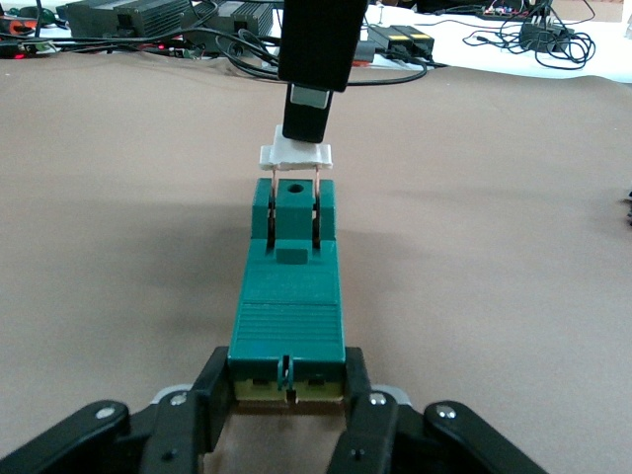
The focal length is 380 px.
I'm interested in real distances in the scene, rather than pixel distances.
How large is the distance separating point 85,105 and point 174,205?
237 millimetres

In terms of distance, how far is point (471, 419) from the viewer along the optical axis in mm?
106

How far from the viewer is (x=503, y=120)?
0.419m

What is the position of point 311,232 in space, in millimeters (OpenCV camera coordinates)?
(-4, -4, 185)

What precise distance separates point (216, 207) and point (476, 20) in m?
1.091

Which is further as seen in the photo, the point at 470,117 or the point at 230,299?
the point at 470,117

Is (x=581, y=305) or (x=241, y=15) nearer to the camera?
(x=581, y=305)

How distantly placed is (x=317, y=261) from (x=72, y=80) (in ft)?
1.530

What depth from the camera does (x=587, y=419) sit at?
6.11 inches

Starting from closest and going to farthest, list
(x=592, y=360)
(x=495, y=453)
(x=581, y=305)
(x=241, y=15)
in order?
(x=495, y=453)
(x=592, y=360)
(x=581, y=305)
(x=241, y=15)

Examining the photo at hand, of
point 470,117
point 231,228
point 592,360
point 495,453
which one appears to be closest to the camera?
point 495,453

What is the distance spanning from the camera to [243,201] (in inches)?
10.73

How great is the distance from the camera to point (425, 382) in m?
0.166

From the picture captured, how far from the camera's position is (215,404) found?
13.1 cm

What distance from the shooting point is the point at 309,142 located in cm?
20.4

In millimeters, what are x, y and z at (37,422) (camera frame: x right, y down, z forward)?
(-109, 70, 146)

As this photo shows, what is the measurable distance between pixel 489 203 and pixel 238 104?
0.938 ft

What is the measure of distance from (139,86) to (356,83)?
269 mm

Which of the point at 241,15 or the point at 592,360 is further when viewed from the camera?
the point at 241,15

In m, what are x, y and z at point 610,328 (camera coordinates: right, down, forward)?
(0.149, 0.044, 0.193)

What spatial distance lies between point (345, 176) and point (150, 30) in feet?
1.659

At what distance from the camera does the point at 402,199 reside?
0.926 ft

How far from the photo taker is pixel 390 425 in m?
0.102
